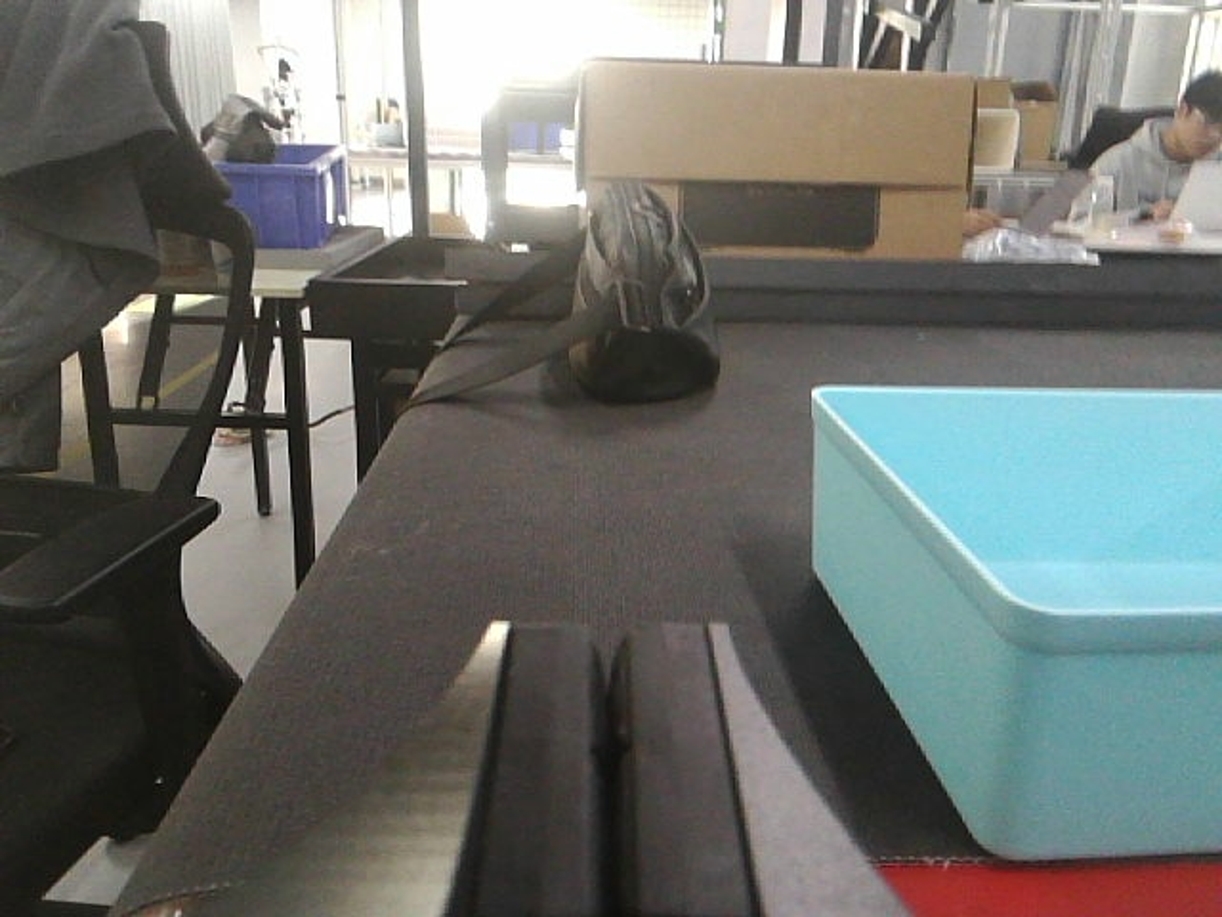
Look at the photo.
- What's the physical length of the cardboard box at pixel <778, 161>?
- 0.475 meters
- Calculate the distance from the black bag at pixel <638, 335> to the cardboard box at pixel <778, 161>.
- 0.458 meters
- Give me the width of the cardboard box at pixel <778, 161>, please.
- 0.232 meters
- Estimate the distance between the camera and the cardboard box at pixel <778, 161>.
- 1.148 meters
